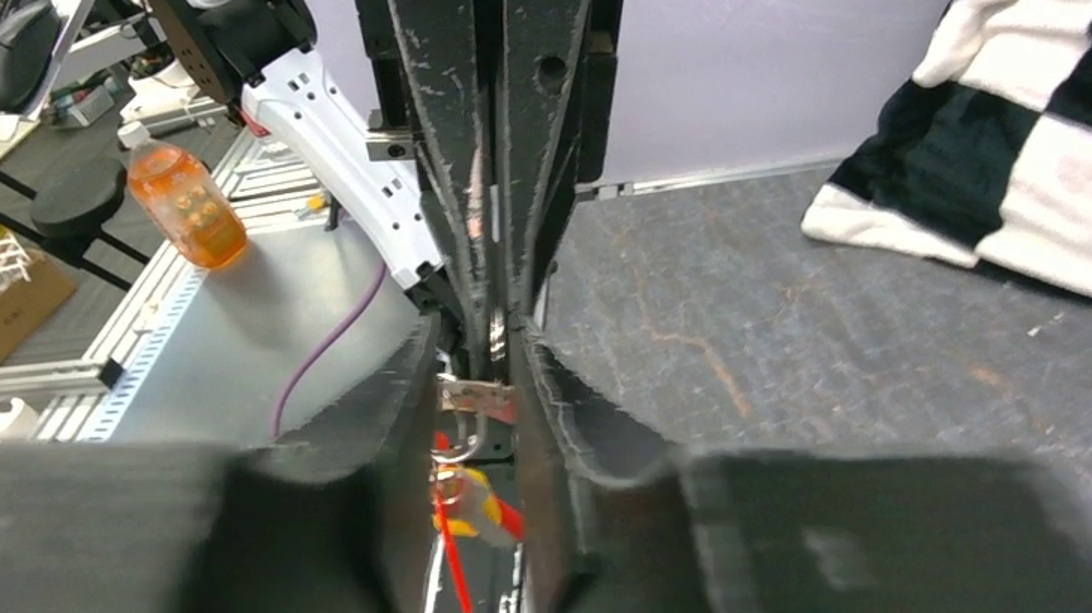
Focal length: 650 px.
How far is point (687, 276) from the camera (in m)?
0.616
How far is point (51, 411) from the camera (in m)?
0.743
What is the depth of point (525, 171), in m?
0.156
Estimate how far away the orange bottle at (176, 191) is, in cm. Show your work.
Actual span ≈ 20.4 cm
Edges: (126, 126), (230, 261)
Span in pixels = √((230 - 126)² + (261 - 126)²) = 170 px
Depth = focal length × actual span / span in pixels = 650 × 20.4 / 170 = 78.0 cm
